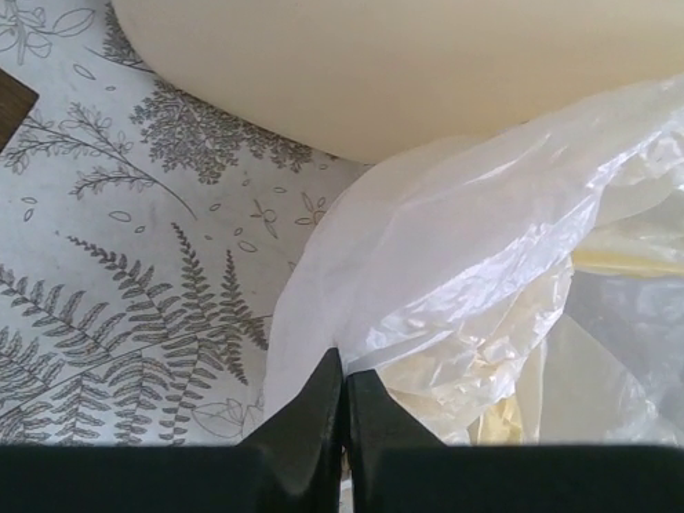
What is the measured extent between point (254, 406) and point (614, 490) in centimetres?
24.9

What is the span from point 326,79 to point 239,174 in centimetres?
7.0

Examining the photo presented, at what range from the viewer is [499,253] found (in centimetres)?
14.8

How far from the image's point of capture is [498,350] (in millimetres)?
170

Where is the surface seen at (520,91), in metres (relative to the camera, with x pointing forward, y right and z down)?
(0.233, 0.070, -0.065)

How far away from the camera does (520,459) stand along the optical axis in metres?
0.033

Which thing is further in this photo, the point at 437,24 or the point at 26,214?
the point at 26,214

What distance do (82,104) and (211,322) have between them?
0.103 m

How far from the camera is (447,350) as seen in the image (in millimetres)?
154

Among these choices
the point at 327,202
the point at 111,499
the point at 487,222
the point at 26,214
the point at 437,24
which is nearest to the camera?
the point at 111,499

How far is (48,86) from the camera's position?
0.232 metres

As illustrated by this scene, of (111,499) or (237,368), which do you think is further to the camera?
(237,368)

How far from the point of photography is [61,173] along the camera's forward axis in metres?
0.230

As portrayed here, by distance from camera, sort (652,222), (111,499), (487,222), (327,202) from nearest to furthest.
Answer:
(111,499) → (487,222) → (652,222) → (327,202)

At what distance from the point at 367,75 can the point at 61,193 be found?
0.125 meters

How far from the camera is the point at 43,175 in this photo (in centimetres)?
22.6

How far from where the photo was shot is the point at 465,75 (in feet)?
0.739

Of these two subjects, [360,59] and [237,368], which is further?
[237,368]

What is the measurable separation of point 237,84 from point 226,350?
0.114 metres

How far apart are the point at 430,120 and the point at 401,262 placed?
13.6 cm

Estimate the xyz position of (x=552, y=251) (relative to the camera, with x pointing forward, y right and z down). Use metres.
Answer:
(0.159, 0.057, -0.001)

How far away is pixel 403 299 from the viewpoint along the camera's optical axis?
0.137 meters

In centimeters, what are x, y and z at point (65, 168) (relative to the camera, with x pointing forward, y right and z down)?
(23.1, -10.6, -3.4)
